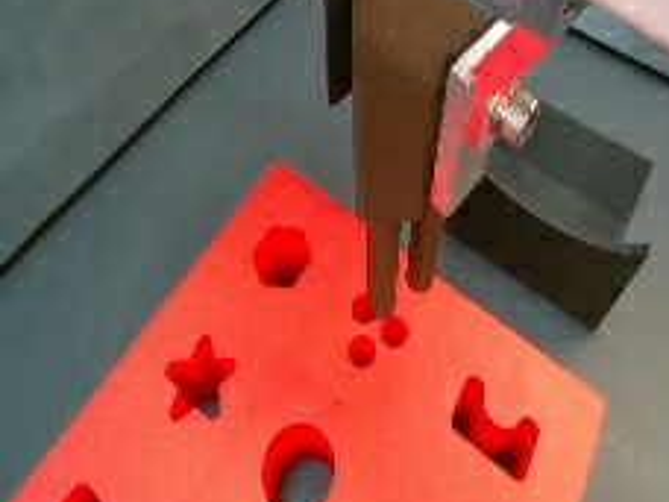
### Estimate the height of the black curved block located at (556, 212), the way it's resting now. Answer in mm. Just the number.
63

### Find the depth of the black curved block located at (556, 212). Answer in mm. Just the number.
356

